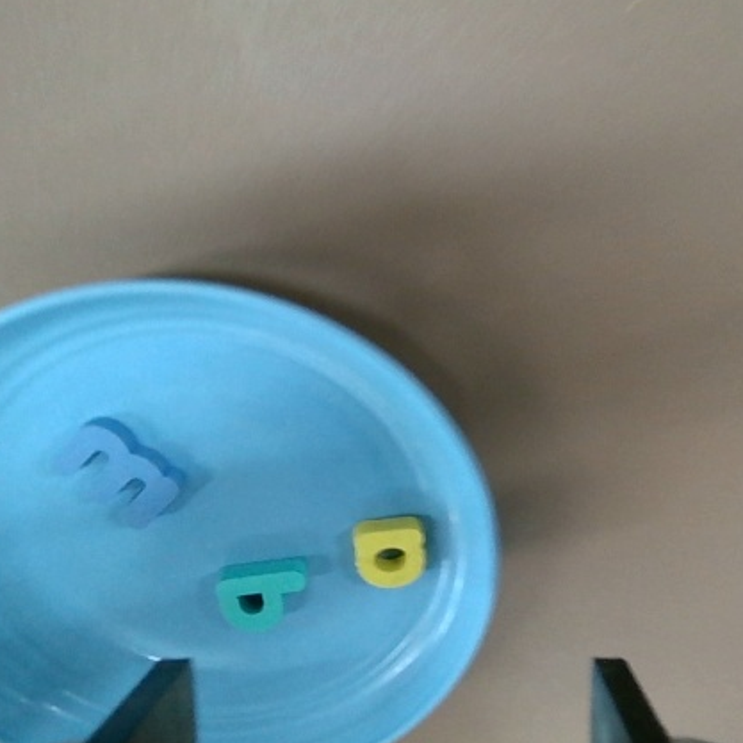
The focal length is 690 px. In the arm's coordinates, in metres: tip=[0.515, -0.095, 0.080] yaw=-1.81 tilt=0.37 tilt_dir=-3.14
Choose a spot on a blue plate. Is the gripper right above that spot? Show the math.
Blue plate: pixel (18, 597)
Going straight down, the gripper lands at: (384, 496)
Error right in the picture ≈ -0.128 m
Error up in the picture ≈ -0.029 m
Picture right, in the arm's axes = (cos(yaw), sin(yaw)) = (cos(-1.81), sin(-1.81)) = (-0.237, -0.972)
Picture up, in the arm's axes = (-sin(yaw), cos(yaw)) = (0.972, -0.237)
Move = error right × picture right + error up × picture up = -0.128 × (-0.237, -0.972) + (-0.029) × (0.972, -0.237) = (0.002, 0.131) m
New position = tip + move = (0.515, -0.095) + (0.002, 0.131) = (0.517, 0.036) m
Distance to move = √(0.002² + 0.131²) = 0.131 m
Lined up (within 0.02 m)? 0.131 ≥ 0.02, so no
